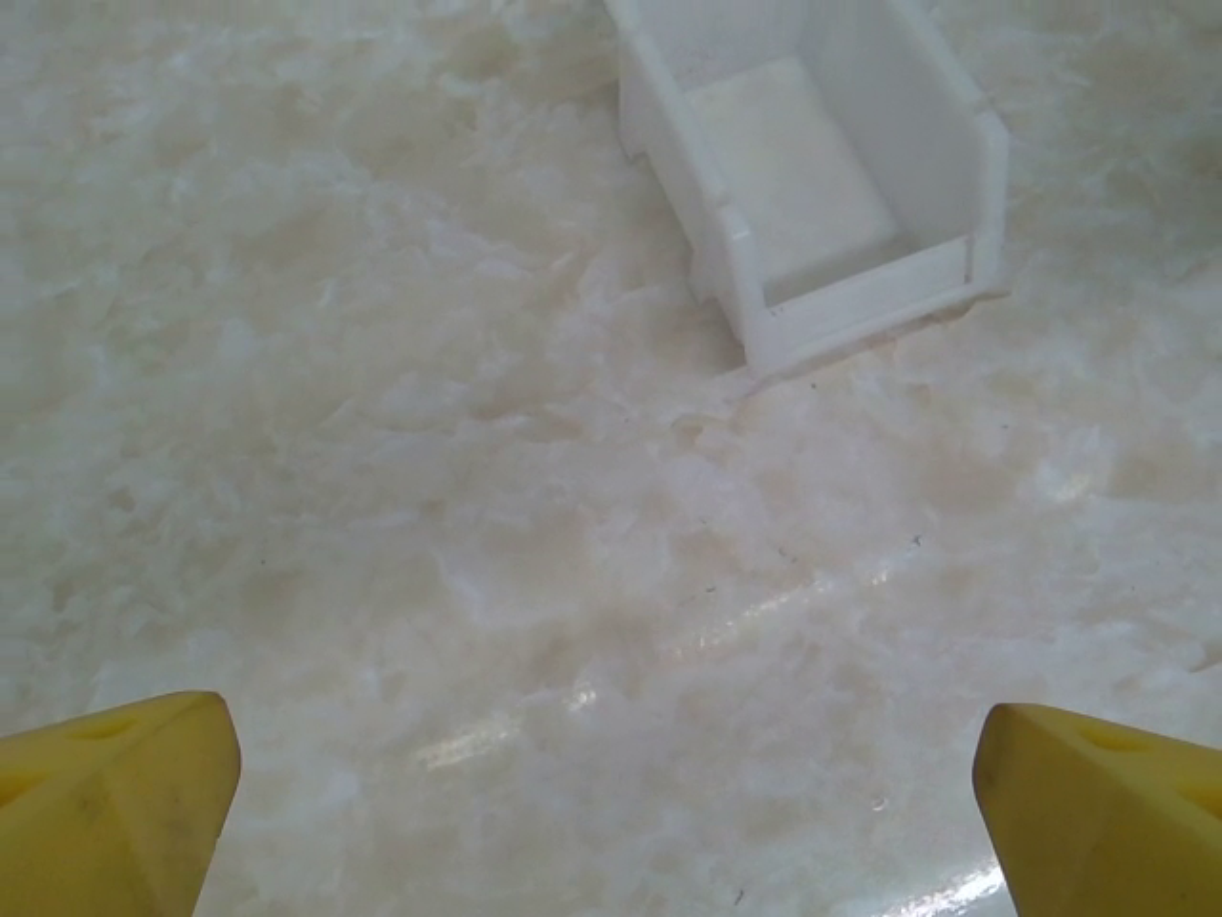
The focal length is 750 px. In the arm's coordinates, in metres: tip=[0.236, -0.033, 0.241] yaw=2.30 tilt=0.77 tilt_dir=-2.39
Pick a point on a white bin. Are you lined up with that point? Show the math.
White bin: pixel (821, 142)
Going straight down, the gripper lands at: (613, 716)
Gap right in the picture: about 0.108 m
Gap up in the picture: about 0.279 m
Picture right, in the arm's axes = (cos(yaw), sin(yaw)) = (cos(2.30), sin(2.30)) = (-0.666, 0.746)
Picture up, in the arm's axes = (-sin(yaw), cos(yaw)) = (-0.746, -0.666)
Move = gap right * picture right + gap up * picture up = 0.108 * (-0.666, 0.746) + 0.279 * (-0.746, -0.666) = (-0.280, -0.105) m
Target = tip + move = (0.236, -0.033) + (-0.280, -0.105) = (-0.044, -0.138) m
Length of the move = sqrt((-0.280)^2 + (-0.105)^2) = 0.299 m
Lined up (within 0.02 m)? 0.299 >= 0.02, so no
